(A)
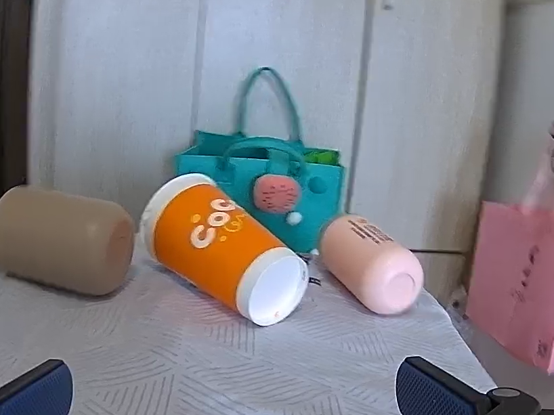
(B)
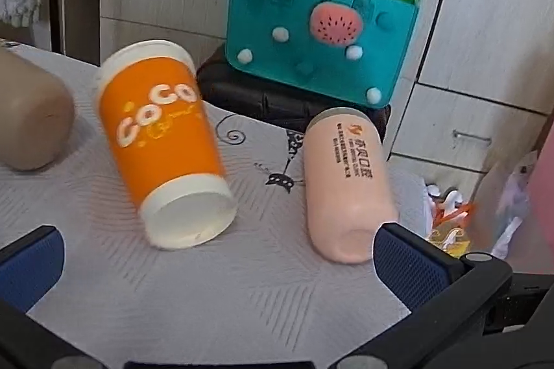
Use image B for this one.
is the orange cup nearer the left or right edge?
left

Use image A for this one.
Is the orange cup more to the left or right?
left

